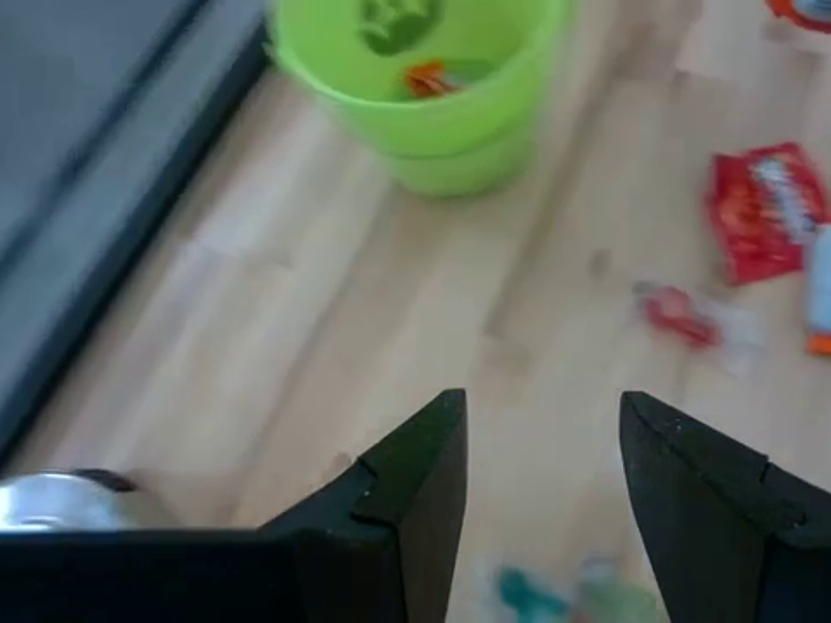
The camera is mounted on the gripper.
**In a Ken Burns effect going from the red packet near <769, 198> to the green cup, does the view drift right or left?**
Left

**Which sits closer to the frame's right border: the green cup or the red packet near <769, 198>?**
The red packet

